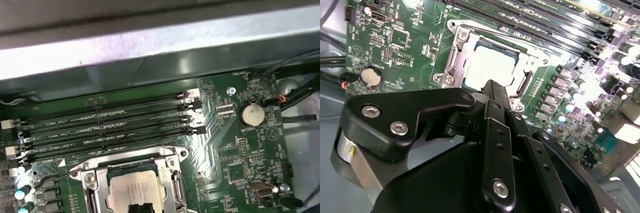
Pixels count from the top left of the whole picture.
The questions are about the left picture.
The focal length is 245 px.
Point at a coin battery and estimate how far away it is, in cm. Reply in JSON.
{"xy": [250, 113], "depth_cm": 21.3}
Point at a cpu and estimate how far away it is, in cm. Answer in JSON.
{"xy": [130, 189], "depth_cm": 20.3}
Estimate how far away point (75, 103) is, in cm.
20.7
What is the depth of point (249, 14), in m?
0.062
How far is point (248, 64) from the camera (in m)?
0.195
